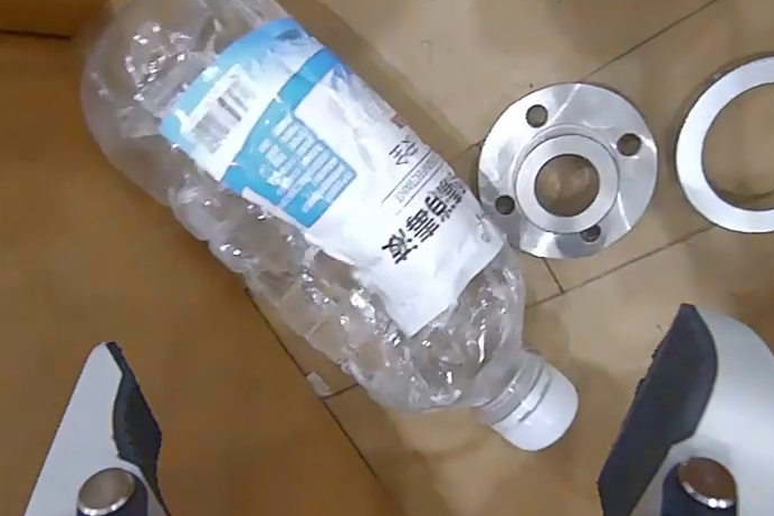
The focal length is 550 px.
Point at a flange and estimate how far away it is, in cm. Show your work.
Pixel: (586, 129)
Opposite edges: (516, 102), (622, 235)
Size in pixels = √((622 - 516)² + (235 - 102)²) = 170 px
Real size ≈ 5.7 cm
Depth = focal length × real size / size in pixels = 550 × 5.7 / 170 = 18.4 cm
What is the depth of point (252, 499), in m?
0.188
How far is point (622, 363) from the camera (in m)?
0.201
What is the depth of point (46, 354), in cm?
14.8
